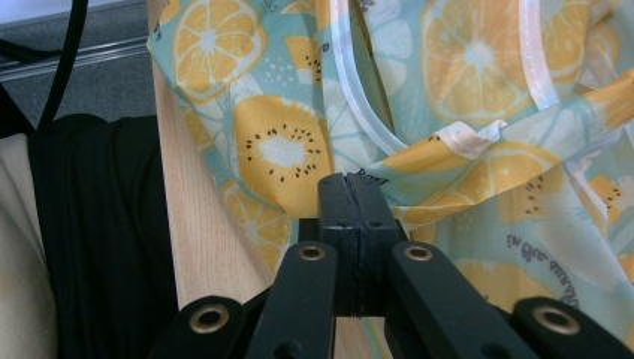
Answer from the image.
Please estimate how far the spot at x=127, y=97 lies from the spot at x=91, y=335.
1: 82.0 in 2: 57.8 in 3: 40.8 in

3

Tell me the distance from the viewpoint to the spot at x=127, y=97.
1: 41.1 in 2: 60.0 in

1

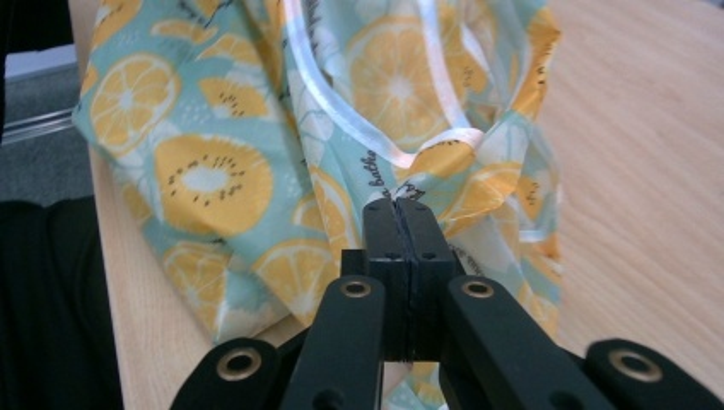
Please estimate how far the spot at x=246, y=262 lies from the spot at x=50, y=318.
1: 6.8 in 2: 4.6 in

1

Tell me the distance from the viewpoint to the spot at x=183, y=313.
1: 7.0 in 2: 4.5 in

1

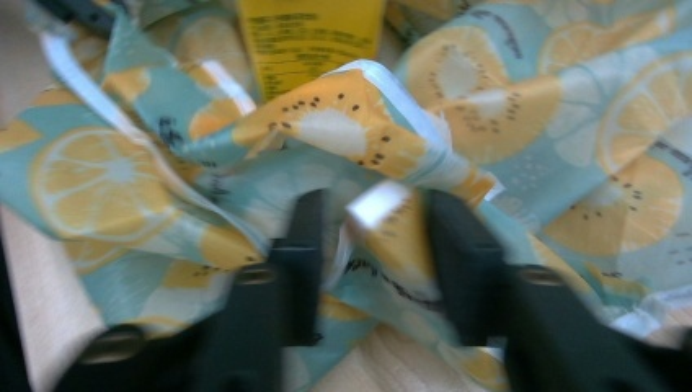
Please estimate how far the spot at x=294, y=77 lies from the spot at x=106, y=31.
1: 1.6 in 2: 6.3 in 3: 0.8 in 4: 3.2 in

4

Tell me the distance from the viewpoint to the spot at x=116, y=311.
1: 9.5 in 2: 4.9 in

2

